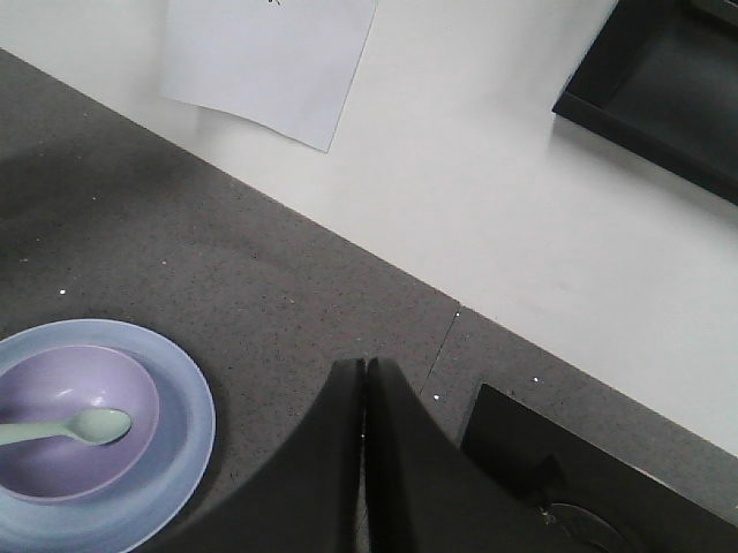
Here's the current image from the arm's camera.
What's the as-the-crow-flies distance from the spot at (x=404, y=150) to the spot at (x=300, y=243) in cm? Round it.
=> approximately 19 centimetres
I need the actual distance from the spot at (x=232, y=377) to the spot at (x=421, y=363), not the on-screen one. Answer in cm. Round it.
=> approximately 22 centimetres
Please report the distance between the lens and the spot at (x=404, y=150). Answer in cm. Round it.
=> approximately 66 centimetres
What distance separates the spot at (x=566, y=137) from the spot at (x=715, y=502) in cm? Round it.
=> approximately 44 centimetres
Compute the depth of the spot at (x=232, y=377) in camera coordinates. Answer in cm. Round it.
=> approximately 58 centimetres
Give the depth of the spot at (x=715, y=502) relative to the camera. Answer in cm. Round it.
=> approximately 65 centimetres
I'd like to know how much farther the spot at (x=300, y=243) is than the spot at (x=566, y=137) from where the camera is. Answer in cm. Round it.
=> approximately 17 centimetres
